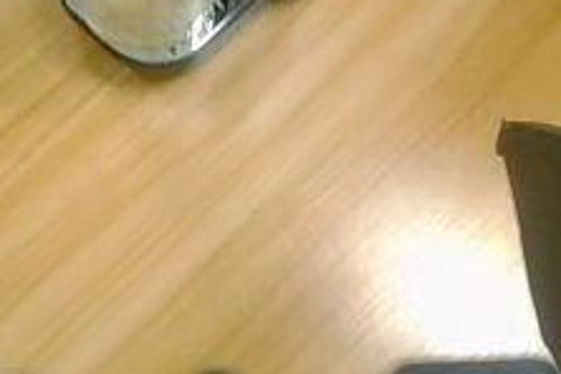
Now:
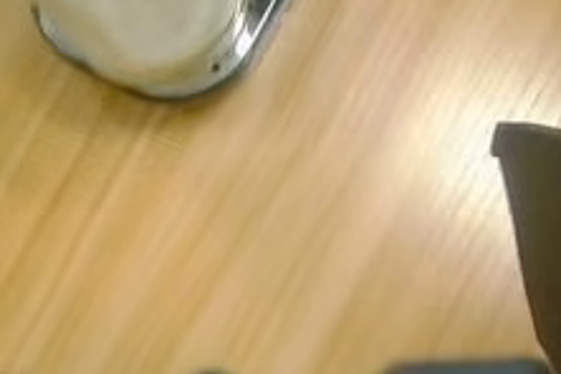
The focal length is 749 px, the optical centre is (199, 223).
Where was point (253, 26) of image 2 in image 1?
[208, 30]
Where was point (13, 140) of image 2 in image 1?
[9, 59]
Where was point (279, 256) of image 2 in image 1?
[179, 200]
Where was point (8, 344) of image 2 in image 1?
out of view
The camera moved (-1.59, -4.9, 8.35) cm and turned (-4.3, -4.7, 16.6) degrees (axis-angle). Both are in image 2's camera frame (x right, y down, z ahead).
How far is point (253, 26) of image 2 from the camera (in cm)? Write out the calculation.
Same point in image 1: (208, 30)
Lens distortion: small
Corrected for the turn = (208, 30) rotated by (4.3, 4.7, -16.6) degrees = (204, -34)
Disparity in y = -34 - 26 = -60 px
Pixels from centre = -34 - 223 = -257 px
Depth = (focal length * move down - pixels from centre * move ahead) / disparity = (749 * (-4.9) - (-257) * 8.35) / (-60) = (-3670.1 - (-2145.95)) / (-60) = -1524.15 / (-60) = 25.4 cm
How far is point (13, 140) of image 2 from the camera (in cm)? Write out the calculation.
Same point in image 1: (9, 59)
Lens distortion: small
Corrected for the turn = (9, 59) rotated by (4.3, 4.7, -16.6) degrees = (23, 56)
Disparity in y = 56 - 140 = -84 px
Pixels from centre = 56 - 223 = -167 px
Depth = (focal length * move down - pixels from centre * move ahead) / disparity = (749 * (-4.9) - (-167) * 8.35) / (-84) = (-3670.1 - (-1394.45)) / (-84) = -2275.65 / (-84) = 27.1 cm
